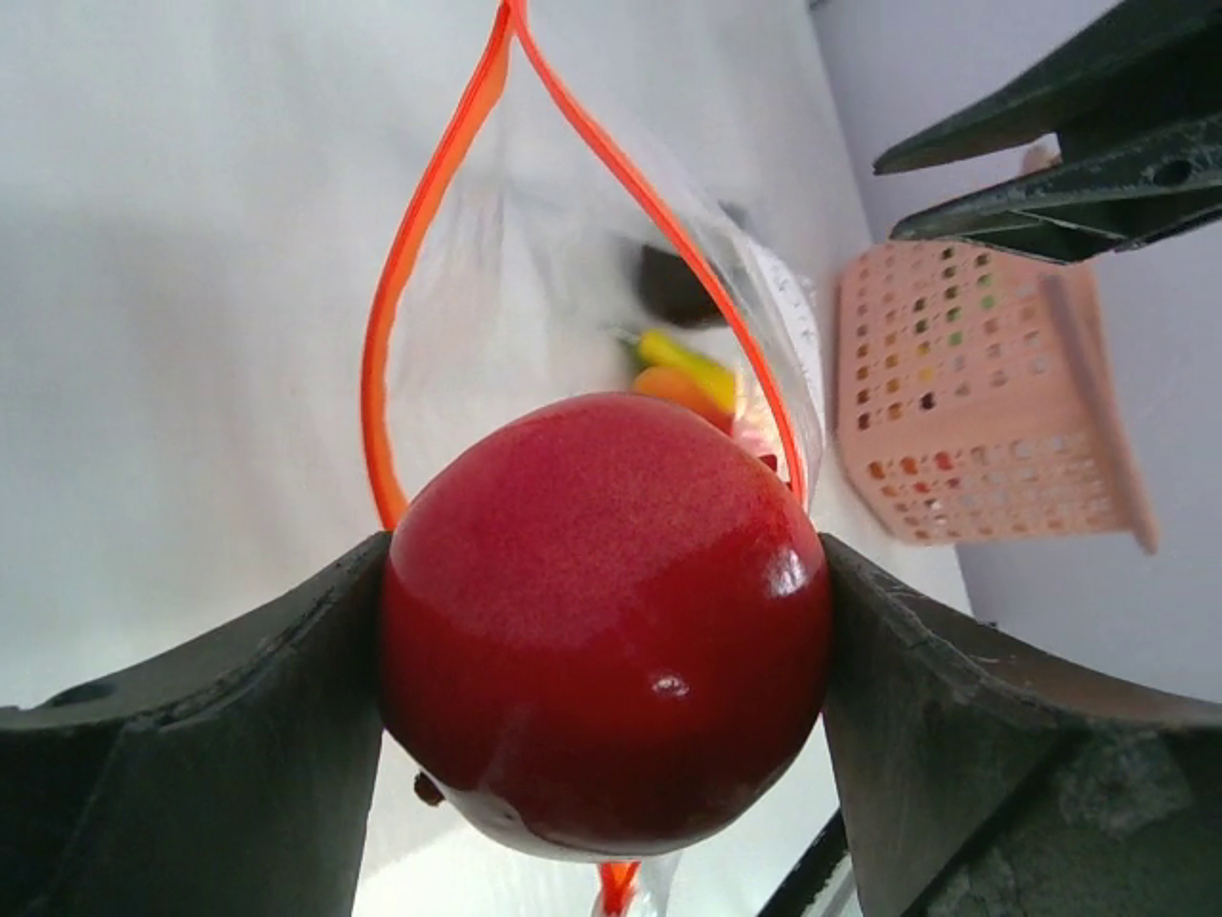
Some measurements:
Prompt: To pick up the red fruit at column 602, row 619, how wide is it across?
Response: Roughly 0.067 m.

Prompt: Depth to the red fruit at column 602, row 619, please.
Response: 0.096 m from the camera.

